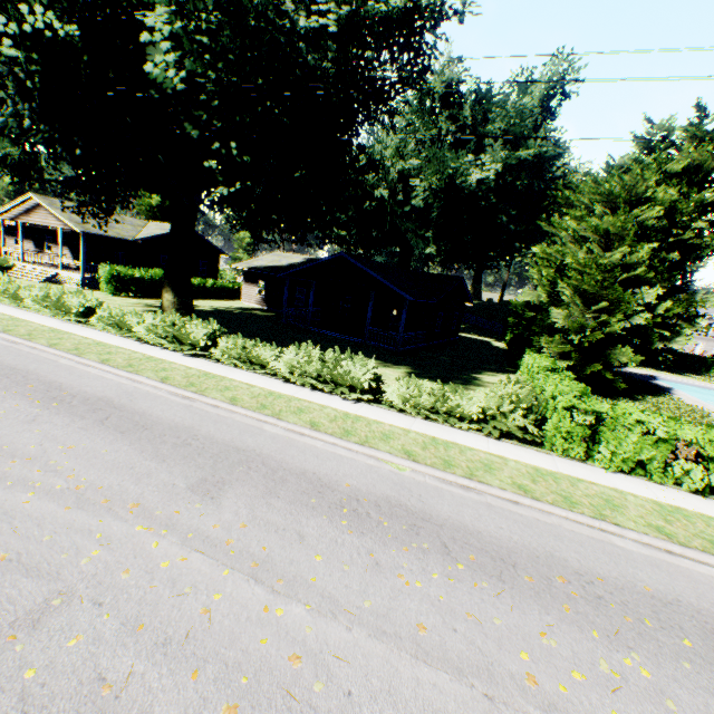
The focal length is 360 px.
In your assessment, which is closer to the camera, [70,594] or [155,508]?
[70,594]

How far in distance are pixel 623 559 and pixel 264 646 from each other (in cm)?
632

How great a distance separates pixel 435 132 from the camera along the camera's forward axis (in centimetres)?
3647

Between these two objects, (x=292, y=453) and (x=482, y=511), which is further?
(x=292, y=453)

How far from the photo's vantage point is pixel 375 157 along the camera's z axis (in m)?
36.2

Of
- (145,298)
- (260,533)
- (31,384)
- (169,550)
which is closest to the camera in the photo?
(169,550)

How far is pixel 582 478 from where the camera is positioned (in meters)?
9.17

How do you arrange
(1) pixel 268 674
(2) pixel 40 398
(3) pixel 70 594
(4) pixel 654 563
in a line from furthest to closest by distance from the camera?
1. (2) pixel 40 398
2. (4) pixel 654 563
3. (3) pixel 70 594
4. (1) pixel 268 674

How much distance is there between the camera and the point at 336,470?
785cm

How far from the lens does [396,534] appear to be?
240 inches

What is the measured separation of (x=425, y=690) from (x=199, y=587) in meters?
2.89

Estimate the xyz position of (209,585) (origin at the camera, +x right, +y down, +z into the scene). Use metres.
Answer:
(-1.90, 2.93, 4.58)

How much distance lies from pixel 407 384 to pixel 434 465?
3.95 m

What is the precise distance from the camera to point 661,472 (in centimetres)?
1016

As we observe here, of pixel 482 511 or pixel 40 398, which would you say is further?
pixel 40 398

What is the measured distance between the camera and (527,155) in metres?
32.2

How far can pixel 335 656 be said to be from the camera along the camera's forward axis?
3.96 metres

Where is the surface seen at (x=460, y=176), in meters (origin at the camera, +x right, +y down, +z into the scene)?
(8.56, -14.95, 29.62)

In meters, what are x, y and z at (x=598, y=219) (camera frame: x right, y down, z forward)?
(14.49, -8.27, 21.42)

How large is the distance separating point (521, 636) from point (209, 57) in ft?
58.6

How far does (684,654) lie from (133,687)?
661 cm

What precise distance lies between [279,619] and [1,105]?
1974 centimetres

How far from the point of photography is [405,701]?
3643 mm
